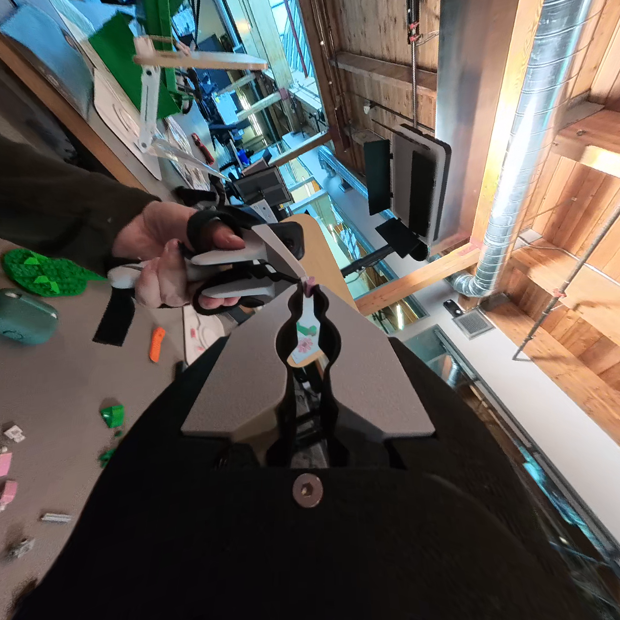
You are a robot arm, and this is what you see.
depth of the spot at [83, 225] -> About 0.7 ft
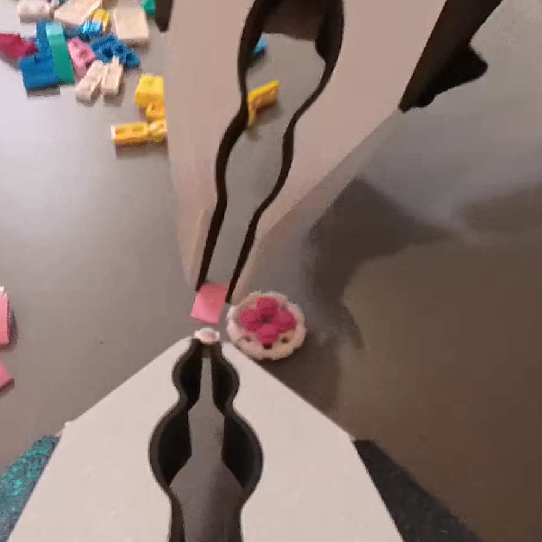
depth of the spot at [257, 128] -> About 0.9 ft
